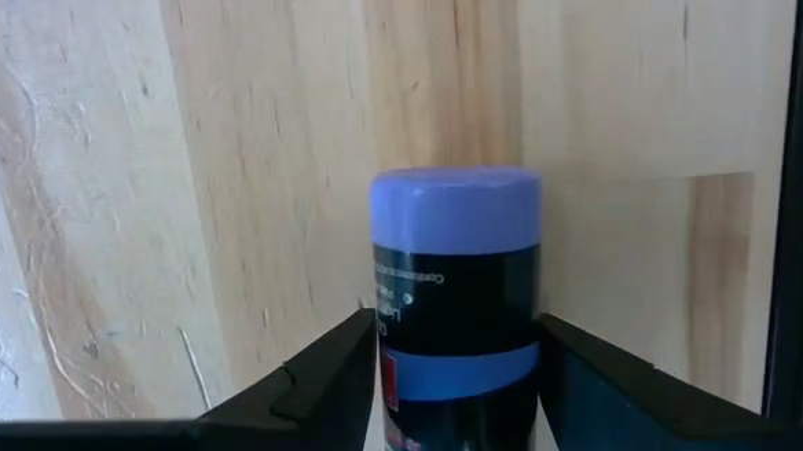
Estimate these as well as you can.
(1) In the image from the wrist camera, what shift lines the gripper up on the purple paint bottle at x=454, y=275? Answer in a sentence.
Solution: Shift 3 mm to the left and 24 mm up.
